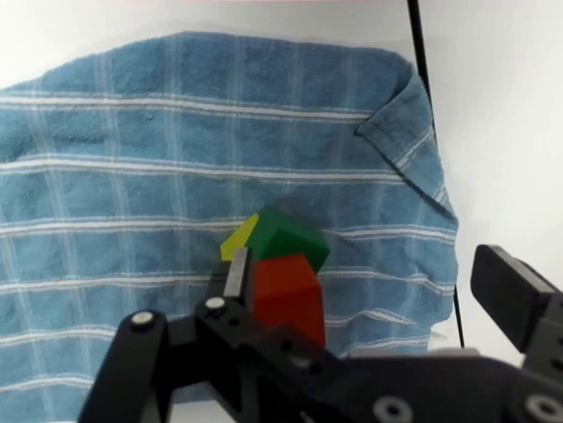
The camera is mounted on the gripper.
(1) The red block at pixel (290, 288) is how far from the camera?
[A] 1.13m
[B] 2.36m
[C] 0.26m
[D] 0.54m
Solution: C
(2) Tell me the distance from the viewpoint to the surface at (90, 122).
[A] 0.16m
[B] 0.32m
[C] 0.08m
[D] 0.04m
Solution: B
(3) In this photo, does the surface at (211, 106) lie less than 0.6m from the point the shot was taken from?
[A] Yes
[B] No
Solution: A
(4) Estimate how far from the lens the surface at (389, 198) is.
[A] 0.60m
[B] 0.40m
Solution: B
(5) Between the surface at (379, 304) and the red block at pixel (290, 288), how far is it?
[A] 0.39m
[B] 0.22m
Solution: B
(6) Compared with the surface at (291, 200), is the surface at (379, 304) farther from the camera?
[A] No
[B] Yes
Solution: B
